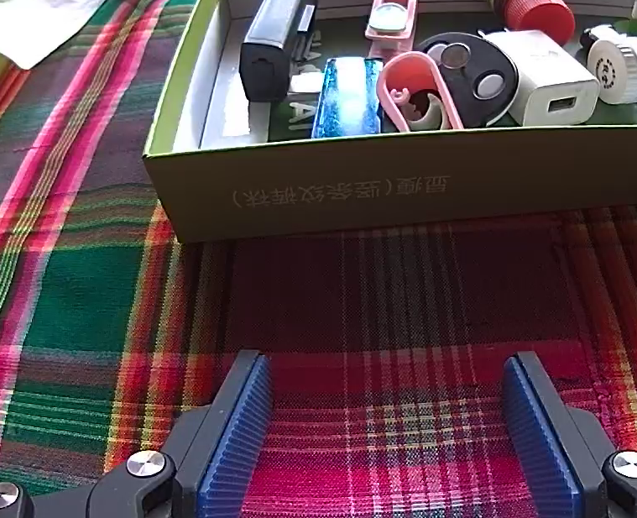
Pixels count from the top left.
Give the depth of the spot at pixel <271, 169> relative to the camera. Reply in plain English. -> Close to 13.1 cm.
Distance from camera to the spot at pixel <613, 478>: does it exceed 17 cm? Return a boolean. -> False
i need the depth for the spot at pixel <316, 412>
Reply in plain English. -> I'd estimate 12.3 cm.
